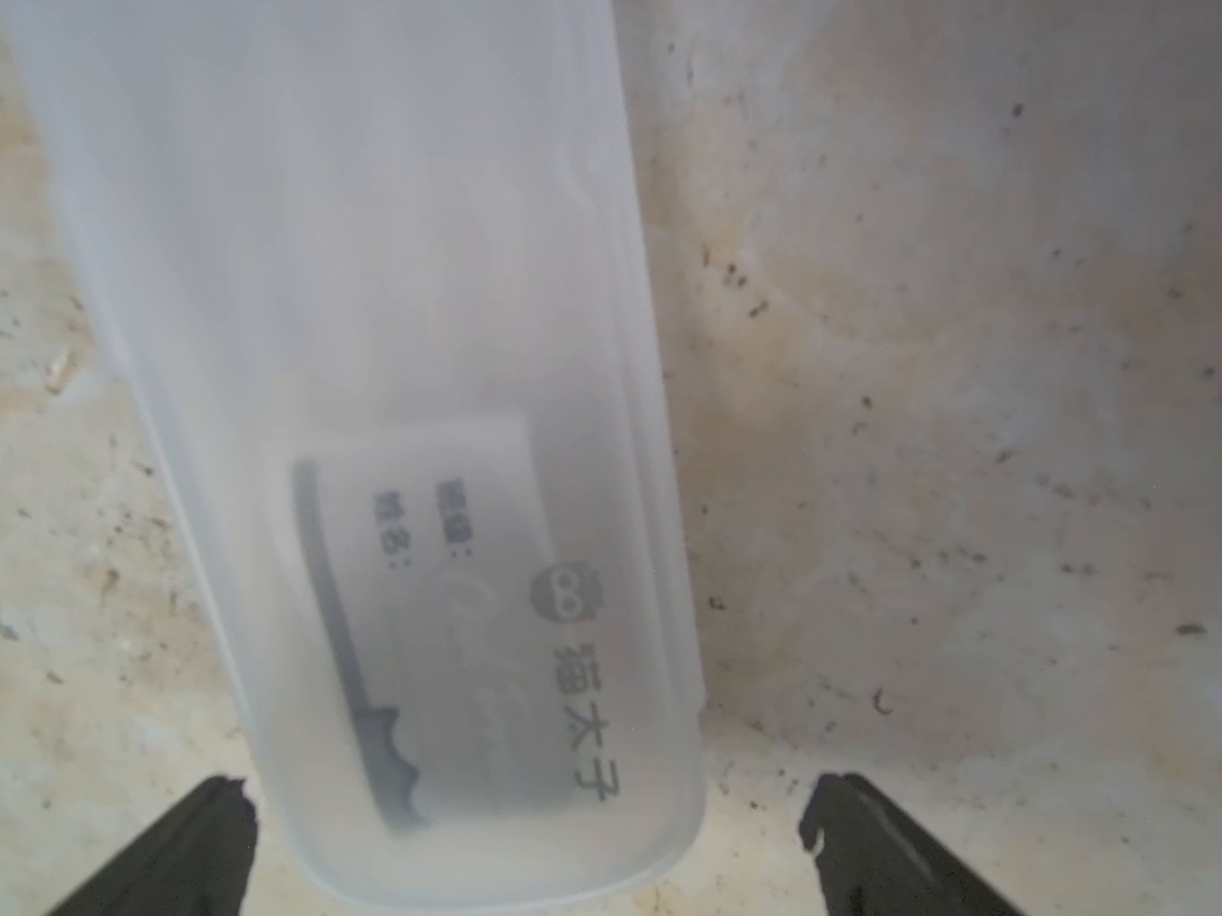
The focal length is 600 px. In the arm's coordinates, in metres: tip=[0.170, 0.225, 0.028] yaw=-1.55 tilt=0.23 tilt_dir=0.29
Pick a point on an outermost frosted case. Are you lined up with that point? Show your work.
Outermost frosted case: pixel (319, 54)
Spot straight below the gripper: (543, 706)
Offset right in the picture ≈ -0.034 m
Offset up in the picture ≈ 0.102 m
Picture right, in the arm's axes = (cos(yaw), sin(yaw)) = (cos(-1.55), sin(-1.55)) = (0.021, -1.000)
Picture up, in the arm's axes = (-sin(yaw), cos(yaw)) = (1.000, 0.021)
Move = offset right · picture right + offset up · picture up = -0.034 · (0.021, -1.000) + 0.102 · (1.000, 0.021) = (0.101, 0.036) m
Target = tip + move = (0.170, 0.225) + (0.101, 0.036) = (0.271, 0.261) m
Distance to move = √(0.101² + 0.036²) = 0.107 m
Lined up (within 0.02 m)? 0.107 ≥ 0.02, so no
